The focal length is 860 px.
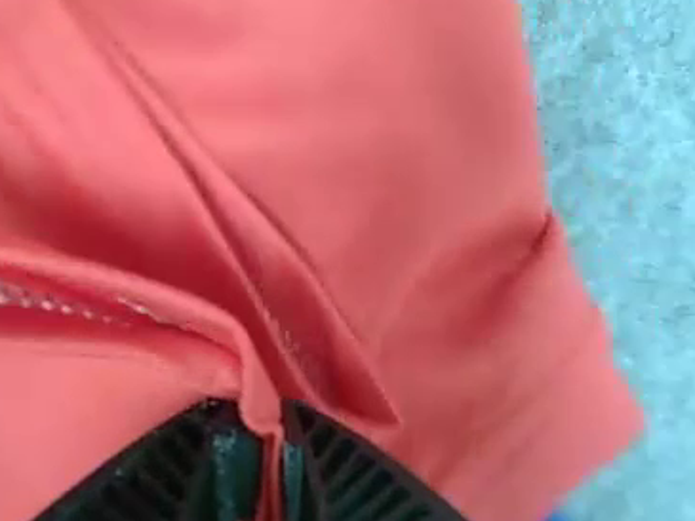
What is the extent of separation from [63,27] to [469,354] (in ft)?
0.300

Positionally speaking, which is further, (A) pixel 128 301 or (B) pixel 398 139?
(B) pixel 398 139

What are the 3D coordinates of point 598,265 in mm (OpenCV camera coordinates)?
(58, 1, 199)

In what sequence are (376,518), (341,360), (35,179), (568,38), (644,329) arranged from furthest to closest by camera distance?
(644,329), (568,38), (341,360), (35,179), (376,518)

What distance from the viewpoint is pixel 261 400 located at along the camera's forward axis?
0.429ft

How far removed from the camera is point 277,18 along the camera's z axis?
0.141 m

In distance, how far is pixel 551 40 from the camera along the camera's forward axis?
17.7cm

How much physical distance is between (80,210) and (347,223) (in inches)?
1.82

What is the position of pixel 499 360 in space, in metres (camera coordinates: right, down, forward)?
(0.029, 0.019, 0.164)

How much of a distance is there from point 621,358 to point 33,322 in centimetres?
14.1

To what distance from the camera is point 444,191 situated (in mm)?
159

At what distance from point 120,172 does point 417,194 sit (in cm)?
5.4

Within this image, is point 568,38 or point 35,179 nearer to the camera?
point 35,179

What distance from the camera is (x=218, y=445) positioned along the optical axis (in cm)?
11.7

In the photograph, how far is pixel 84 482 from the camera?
103 mm

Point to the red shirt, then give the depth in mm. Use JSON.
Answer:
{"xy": [80, 50], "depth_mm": 129}

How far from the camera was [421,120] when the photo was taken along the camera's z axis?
0.155 meters

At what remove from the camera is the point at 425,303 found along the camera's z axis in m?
0.162
